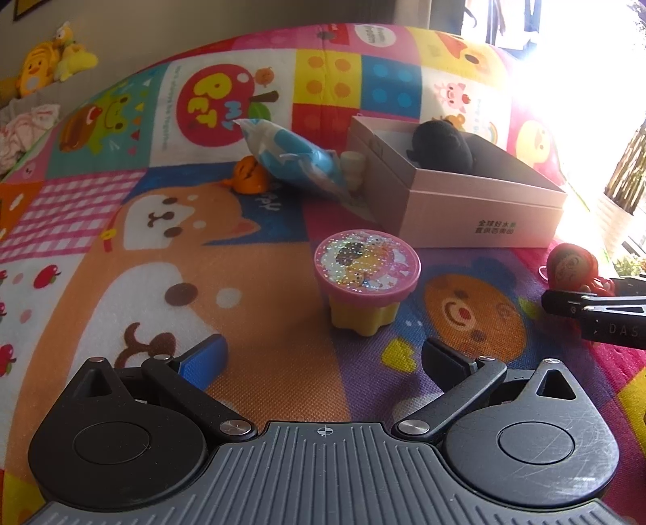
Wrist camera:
At what distance from the camera does the pink-lidded cup at (365,279) appear? about 0.14 m
What's the depth to point (528,126)? about 0.45 m
What's the camera-distance offset of point (331,88) beyond point (510,253)? about 0.13 m
Point (368,225) and point (486,81): which of them is farther from the lens? point (486,81)
Is the separation between point (419,269) and the camera under 0.4 m? yes
Checking: how far is point (486,81) from point (294,198)? about 0.43 m
